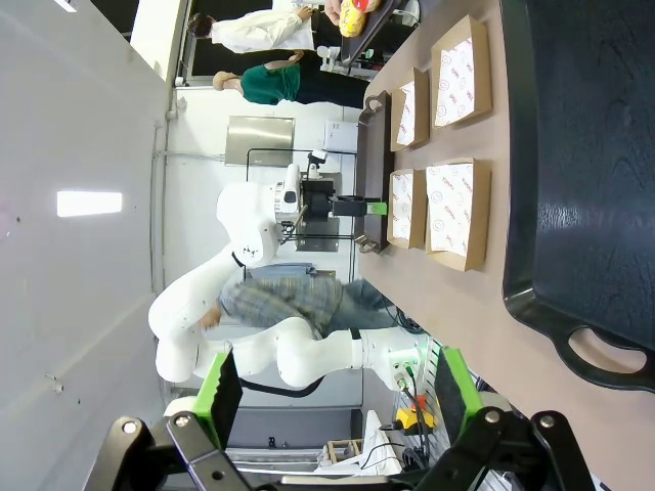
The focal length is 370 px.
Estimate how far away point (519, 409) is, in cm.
34.4
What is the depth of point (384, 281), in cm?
88.3
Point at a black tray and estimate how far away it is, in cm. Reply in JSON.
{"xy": [580, 74], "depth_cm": 25.1}
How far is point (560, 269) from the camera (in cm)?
29.9
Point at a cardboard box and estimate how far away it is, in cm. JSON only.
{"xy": [415, 237], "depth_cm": 64.4}
